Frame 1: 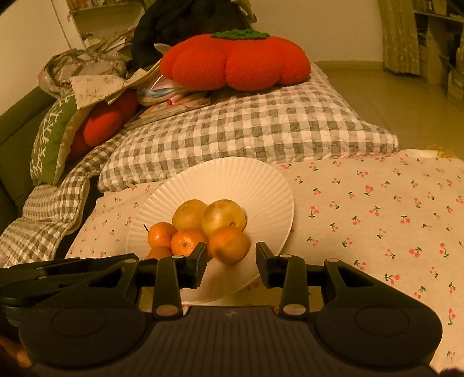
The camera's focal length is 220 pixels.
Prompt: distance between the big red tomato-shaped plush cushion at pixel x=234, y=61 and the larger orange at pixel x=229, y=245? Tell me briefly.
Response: Just about 34.0 cm.

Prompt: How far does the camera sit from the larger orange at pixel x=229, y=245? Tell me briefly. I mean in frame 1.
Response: Somewhere near 19.8 cm.

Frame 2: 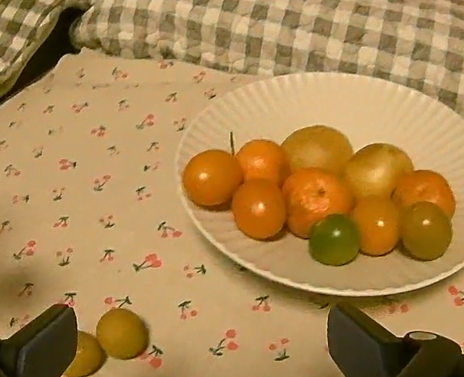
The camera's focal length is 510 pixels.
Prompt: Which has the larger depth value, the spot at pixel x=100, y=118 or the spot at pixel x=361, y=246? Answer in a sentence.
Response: The spot at pixel x=100, y=118 sits farther back.

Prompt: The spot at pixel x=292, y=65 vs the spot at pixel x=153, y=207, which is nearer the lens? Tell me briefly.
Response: Going with the spot at pixel x=153, y=207.

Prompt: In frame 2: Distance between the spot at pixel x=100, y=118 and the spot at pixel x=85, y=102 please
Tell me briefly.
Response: 3.0 cm

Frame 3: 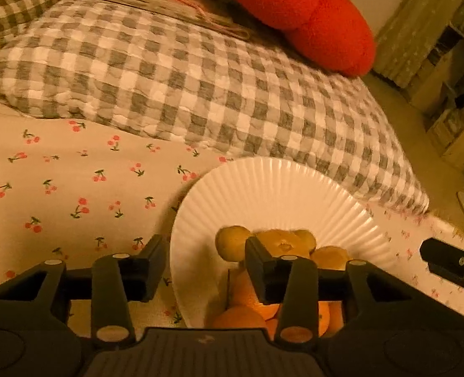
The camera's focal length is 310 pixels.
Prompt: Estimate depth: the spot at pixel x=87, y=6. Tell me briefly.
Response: 28.7 cm, roughly.

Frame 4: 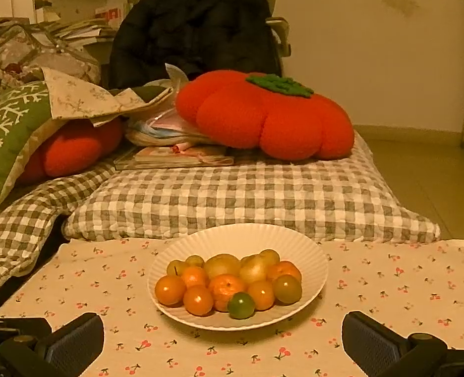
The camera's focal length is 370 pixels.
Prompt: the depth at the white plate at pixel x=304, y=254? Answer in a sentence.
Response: The white plate at pixel x=304, y=254 sits about 44.3 cm away.

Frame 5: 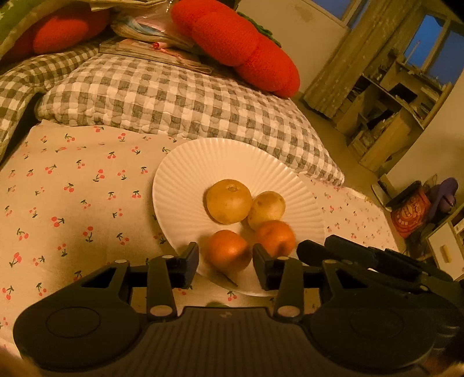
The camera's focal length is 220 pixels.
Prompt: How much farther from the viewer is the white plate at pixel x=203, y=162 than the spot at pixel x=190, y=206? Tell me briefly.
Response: About 3.7 cm.

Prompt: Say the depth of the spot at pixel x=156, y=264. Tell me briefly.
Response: Depth: 9.4 cm.

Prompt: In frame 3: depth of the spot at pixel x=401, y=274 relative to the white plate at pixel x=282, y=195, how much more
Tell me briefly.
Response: Approximately 4.9 cm.

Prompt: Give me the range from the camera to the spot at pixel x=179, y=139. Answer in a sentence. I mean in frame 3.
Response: The spot at pixel x=179, y=139 sits about 29.9 cm away.

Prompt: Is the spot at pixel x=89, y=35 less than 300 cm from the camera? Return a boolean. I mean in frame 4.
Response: True

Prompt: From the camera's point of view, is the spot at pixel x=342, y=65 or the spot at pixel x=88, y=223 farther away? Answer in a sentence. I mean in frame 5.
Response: The spot at pixel x=342, y=65 is farther.

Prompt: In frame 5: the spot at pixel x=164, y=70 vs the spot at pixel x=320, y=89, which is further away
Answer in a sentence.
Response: I think the spot at pixel x=320, y=89.

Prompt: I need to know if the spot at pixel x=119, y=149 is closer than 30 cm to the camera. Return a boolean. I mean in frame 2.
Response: False

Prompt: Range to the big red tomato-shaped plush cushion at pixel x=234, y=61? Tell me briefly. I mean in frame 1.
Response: Looks like 35.2 cm.

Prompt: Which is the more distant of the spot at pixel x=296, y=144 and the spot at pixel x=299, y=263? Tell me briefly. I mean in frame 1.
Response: The spot at pixel x=296, y=144.

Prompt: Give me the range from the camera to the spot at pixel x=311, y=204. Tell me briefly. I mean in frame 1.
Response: About 26.1 cm.

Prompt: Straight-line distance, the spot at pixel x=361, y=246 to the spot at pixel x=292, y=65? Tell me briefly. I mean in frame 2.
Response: Somewhere around 22.1 cm.

